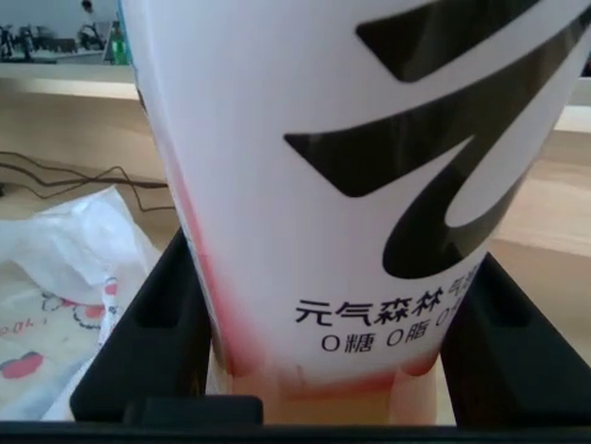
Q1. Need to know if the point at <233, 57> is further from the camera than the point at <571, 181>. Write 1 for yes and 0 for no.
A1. 0

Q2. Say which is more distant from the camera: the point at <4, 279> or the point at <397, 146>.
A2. The point at <4, 279>

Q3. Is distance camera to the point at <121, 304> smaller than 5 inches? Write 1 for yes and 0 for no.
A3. 0

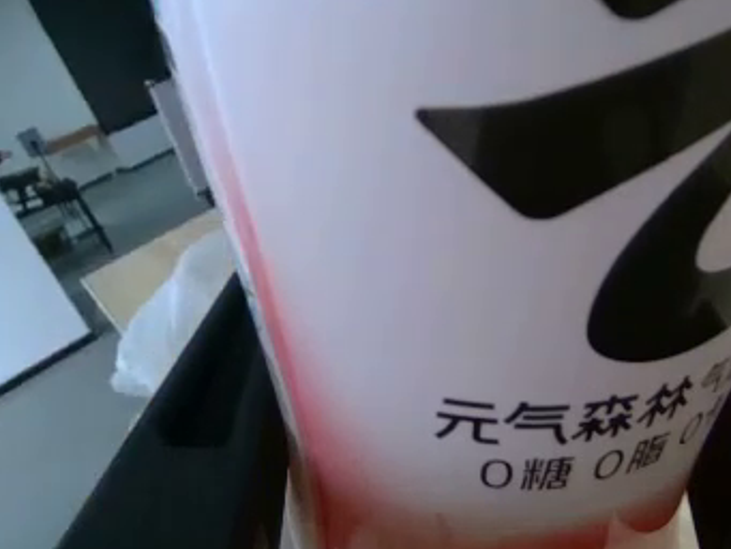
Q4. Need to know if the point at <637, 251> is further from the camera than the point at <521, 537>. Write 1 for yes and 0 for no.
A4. 0

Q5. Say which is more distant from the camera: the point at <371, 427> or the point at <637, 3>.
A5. The point at <371, 427>

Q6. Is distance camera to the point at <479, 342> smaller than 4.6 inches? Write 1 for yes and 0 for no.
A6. 1

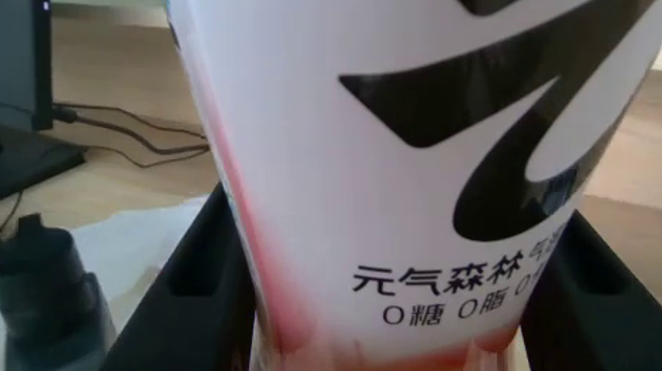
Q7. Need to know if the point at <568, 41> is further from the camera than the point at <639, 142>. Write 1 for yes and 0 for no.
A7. 0

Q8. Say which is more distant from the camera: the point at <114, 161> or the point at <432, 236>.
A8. The point at <114, 161>

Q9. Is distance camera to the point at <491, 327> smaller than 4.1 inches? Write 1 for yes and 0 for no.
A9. 1

